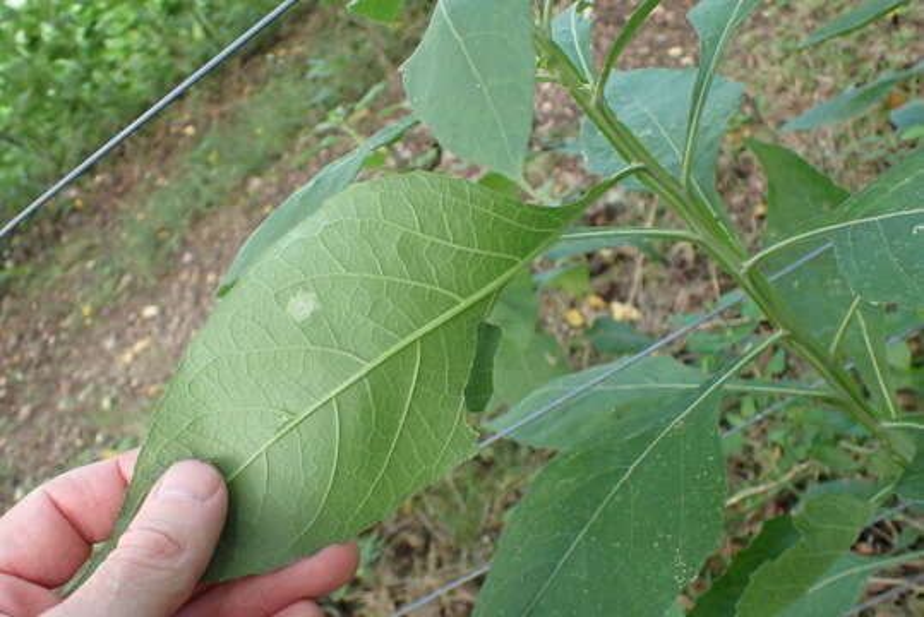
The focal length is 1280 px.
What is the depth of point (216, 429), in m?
0.29
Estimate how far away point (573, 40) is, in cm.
37.8
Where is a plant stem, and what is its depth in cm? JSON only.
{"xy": [714, 239], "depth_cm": 34.4}
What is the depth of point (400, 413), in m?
0.30
